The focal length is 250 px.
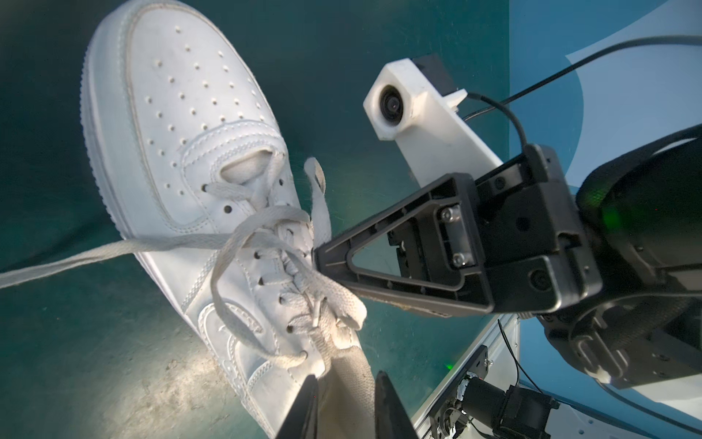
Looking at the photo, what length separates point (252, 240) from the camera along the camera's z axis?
12.3 centimetres

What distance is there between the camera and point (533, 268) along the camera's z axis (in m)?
0.099

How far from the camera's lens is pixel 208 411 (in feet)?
0.622

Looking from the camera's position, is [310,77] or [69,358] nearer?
[69,358]

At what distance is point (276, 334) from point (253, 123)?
0.333 ft

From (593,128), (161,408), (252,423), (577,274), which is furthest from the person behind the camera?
(593,128)

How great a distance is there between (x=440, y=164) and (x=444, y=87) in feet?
0.140

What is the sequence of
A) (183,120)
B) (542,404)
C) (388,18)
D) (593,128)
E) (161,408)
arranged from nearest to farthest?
(183,120) < (161,408) < (388,18) < (542,404) < (593,128)

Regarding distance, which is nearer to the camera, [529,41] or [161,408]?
[161,408]

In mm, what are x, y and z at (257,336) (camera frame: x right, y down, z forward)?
(-45, 45, 126)

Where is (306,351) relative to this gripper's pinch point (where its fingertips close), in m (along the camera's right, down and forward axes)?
(-0.018, -0.001, 0.027)

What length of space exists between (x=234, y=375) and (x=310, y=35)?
0.247 m

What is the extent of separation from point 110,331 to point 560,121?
0.674m

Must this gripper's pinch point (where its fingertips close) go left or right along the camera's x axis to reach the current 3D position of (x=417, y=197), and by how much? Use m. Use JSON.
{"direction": "right", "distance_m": 0.037}

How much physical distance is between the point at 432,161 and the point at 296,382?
0.139 m

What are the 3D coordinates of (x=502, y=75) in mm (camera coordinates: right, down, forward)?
(288, -283, 449)

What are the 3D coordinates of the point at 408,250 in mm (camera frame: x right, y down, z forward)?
(35, 5, 135)

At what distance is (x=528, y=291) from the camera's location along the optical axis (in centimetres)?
10.1

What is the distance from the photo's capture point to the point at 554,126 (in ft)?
1.519

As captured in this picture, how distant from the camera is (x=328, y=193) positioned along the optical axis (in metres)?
0.238

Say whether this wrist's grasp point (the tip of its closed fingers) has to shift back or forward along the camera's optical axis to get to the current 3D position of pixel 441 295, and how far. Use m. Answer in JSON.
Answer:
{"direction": "forward", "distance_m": 0.025}

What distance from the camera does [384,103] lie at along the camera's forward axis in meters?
0.152

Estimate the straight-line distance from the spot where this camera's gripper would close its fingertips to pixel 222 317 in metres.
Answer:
0.069

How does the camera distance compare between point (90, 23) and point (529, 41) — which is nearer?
point (90, 23)

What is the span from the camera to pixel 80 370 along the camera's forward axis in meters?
0.142

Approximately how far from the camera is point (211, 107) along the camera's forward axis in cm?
12.2

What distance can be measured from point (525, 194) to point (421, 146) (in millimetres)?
66
